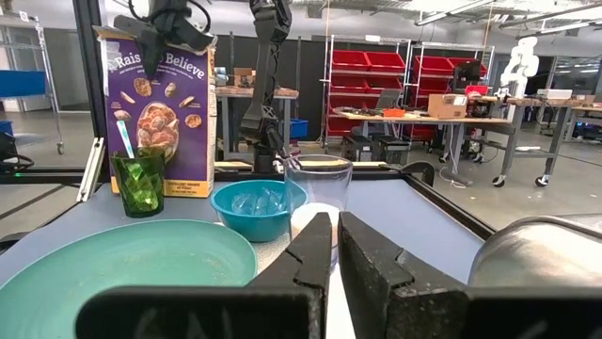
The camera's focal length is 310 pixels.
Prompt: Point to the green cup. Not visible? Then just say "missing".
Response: [138, 184]

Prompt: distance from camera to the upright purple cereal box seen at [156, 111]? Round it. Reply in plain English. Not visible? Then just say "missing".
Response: 55cm.

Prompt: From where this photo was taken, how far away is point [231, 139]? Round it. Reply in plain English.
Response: About 288cm from the camera.

